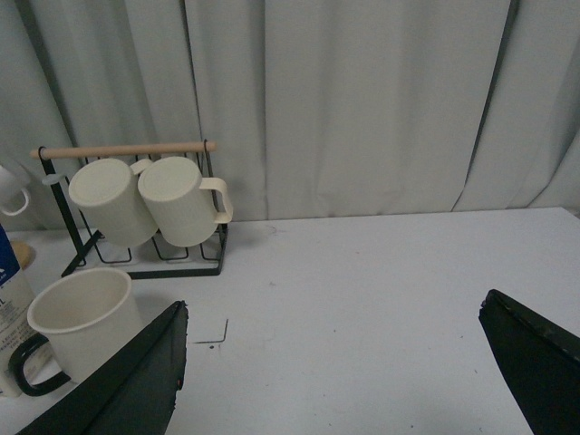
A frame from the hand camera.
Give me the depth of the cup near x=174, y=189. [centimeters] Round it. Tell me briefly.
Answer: From the viewpoint of this photo, the cup near x=174, y=189 is 42 centimeters away.
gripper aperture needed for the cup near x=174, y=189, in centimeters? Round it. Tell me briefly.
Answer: The cup near x=174, y=189 measures 10 centimeters across.
